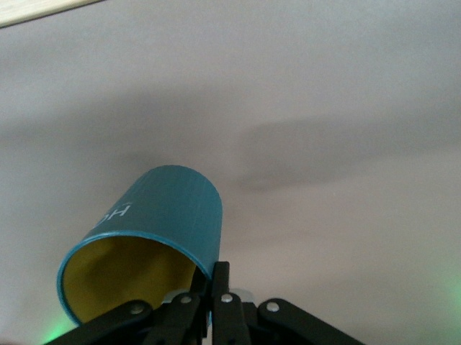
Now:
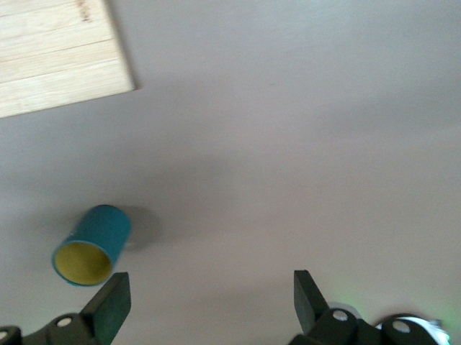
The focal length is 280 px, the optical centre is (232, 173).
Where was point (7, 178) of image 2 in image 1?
[71, 95]
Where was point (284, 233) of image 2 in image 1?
[416, 183]
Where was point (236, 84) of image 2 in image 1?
out of view
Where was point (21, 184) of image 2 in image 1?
[87, 103]
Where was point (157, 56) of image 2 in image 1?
out of view
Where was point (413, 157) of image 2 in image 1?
out of view
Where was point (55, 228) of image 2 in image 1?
[124, 165]
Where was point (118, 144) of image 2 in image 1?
[212, 46]
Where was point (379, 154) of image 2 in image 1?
out of view
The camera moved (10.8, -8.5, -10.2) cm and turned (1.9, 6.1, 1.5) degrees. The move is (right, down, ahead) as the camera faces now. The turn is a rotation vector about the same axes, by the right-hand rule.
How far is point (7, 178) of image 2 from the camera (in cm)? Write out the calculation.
In image 1: (71, 95)
Lens distortion: small
Corrected for the turn = (71, 95) rotated by (-1.9, -6.1, -1.5) degrees = (28, 105)
Parallax in y = 105 - 178 = -73 px
Pixels from centre = 105 - 173 = -68 px
Depth = (focal length * move down - pixels from centre * move ahead) / parallax = (280 * (-8.5) - (-68) * (-10.2)) / (-73) = (-2380 - 693.6) / (-73) = -3073.6 / (-73) = 42.1 cm
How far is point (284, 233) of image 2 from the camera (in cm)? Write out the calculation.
In image 1: (416, 183)
Lens distortion: small
Corrected for the turn = (416, 183) rotated by (-1.9, -6.1, -1.5) degrees = (376, 187)
Parallax in x = 376 - 284 = 92 px
Pixels from centre = 376 - 232 = 144 px
Depth = (focal length * move right - pixels from centre * move ahead) / parallax = (280 * 10.8 - 144 * (-10.2)) / 92 = (3024 - (-1468.8)) / 92 = 4492.8 / 92 = 48.8 cm
